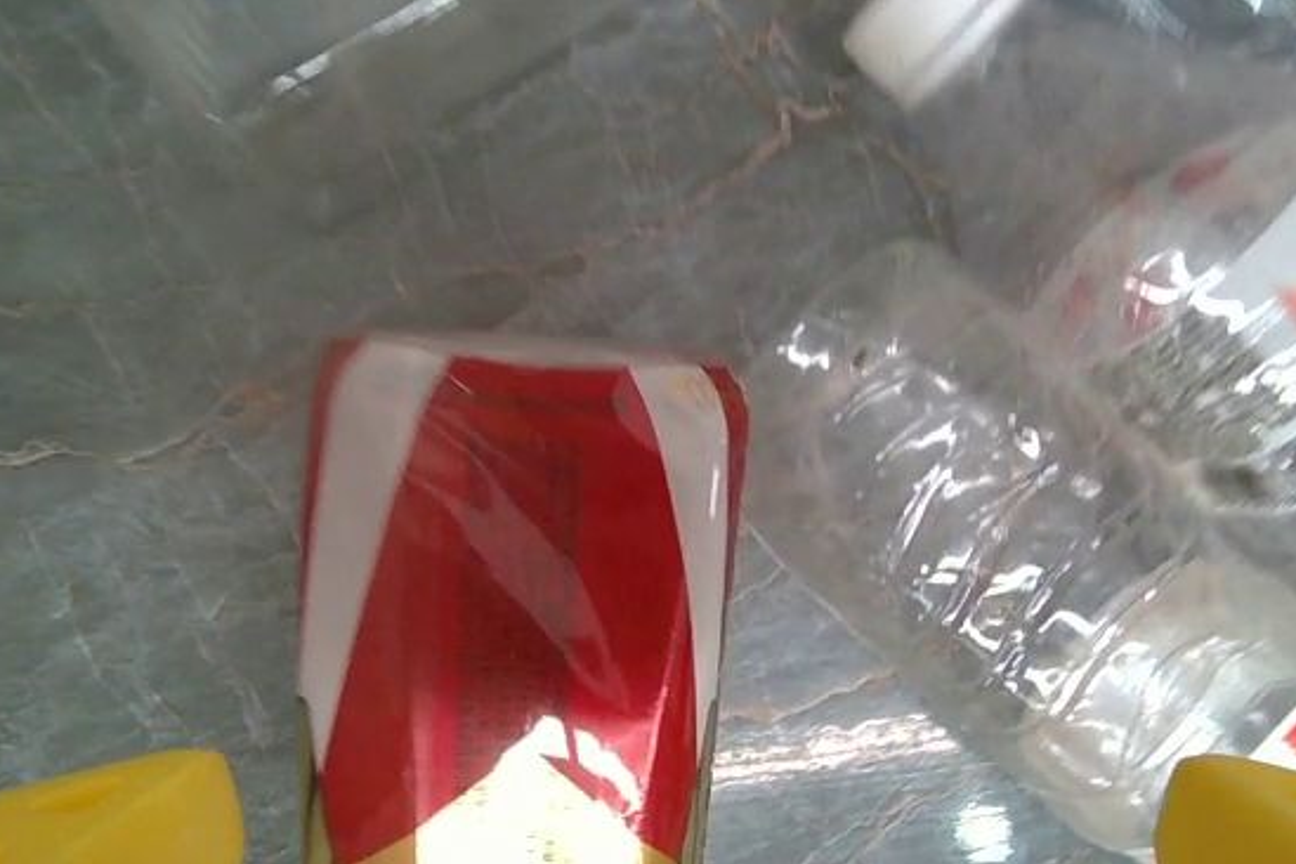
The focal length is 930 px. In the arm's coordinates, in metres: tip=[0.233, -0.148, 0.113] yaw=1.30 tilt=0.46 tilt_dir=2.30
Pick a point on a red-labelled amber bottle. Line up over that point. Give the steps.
Red-labelled amber bottle: pixel (520, 664)
Where the gripper would land: (629, 682)
Gap right in the image ≈ -0.016 m
Gap up in the image ≈ 0.004 m
Image right, in the arm's axes = (cos(yaw), sin(yaw)) = (cos(1.30), sin(1.30)) = (0.267, 0.964)
Image up, in the arm's axes = (-sin(yaw), cos(yaw)) = (-0.964, 0.267)
Move = gap right × image right + gap up × image up = -0.016 × (0.267, 0.964) + 0.004 × (-0.964, 0.267) = (-0.008, -0.014) m
Goal = tip + move = (0.233, -0.148) + (-0.008, -0.014) = (0.225, -0.162) m
Distance to move = √((-0.008)² + (-0.014)²) = 0.016 m
Lined up to begin with (within 0.02 m)? 0.016 < 0.02, so yes
